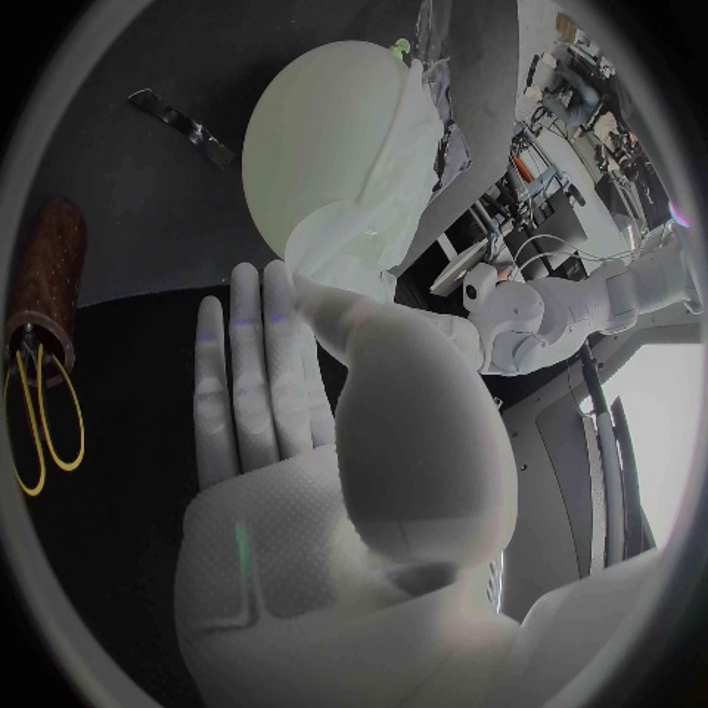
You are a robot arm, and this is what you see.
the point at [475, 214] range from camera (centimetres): 132.1
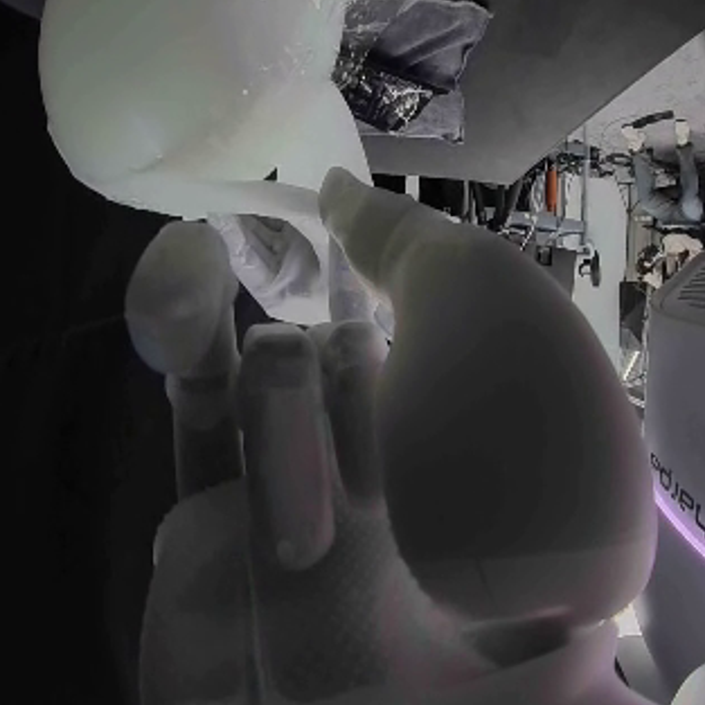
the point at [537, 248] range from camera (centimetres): 125.6
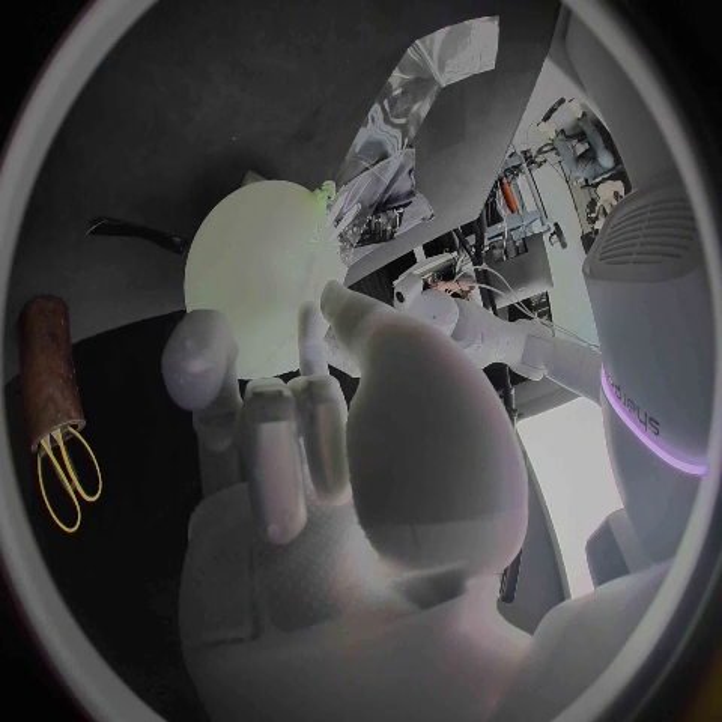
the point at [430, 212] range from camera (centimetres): 41.1
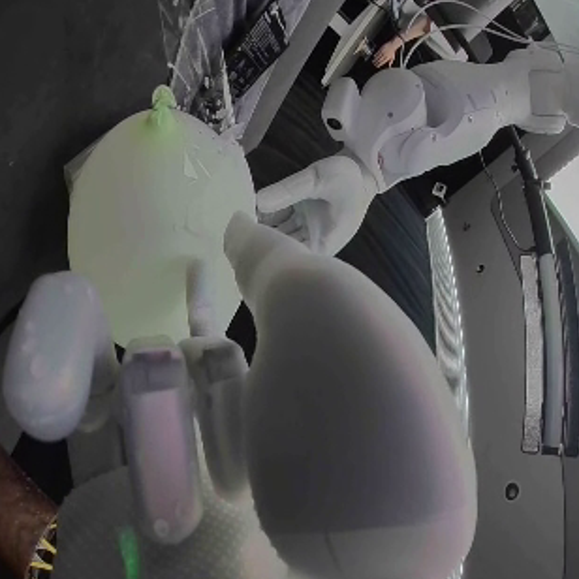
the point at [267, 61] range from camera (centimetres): 29.7
